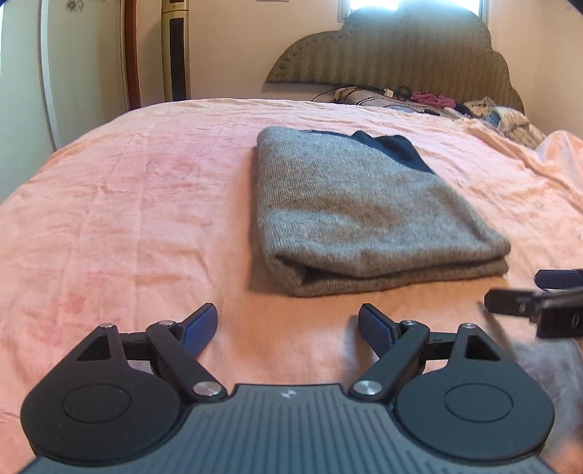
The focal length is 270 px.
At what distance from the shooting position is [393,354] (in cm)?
7.5

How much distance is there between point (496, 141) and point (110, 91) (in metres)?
1.58

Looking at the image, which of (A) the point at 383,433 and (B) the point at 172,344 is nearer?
(A) the point at 383,433

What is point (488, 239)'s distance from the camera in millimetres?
182

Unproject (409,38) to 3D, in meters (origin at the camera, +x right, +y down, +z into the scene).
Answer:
(0.706, -1.188, 1.191)

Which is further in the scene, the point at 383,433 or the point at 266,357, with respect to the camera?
the point at 266,357

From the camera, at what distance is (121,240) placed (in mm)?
195

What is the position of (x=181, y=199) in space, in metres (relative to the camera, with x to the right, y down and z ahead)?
(-0.108, -0.037, 0.250)

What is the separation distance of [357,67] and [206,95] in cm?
86.7

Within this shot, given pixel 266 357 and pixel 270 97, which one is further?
pixel 270 97

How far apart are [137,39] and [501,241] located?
5.664 feet

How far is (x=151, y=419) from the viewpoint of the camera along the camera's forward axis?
1.73 inches

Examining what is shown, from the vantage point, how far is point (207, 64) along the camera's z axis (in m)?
1.20

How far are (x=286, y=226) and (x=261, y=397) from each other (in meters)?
0.12

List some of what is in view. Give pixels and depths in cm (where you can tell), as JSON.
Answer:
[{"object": "white door", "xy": [22, 73]}, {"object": "tall tower fan", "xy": [175, 51], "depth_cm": 95.7}, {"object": "grey knit garment", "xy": [357, 211], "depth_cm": 20.5}, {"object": "pink bedspread", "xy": [127, 204], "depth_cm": 23.9}, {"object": "padded headboard", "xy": [394, 51], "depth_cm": 124.3}]

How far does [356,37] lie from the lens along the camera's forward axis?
1.19 m

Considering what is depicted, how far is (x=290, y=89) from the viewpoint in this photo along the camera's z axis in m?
1.36

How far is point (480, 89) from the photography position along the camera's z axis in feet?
4.53
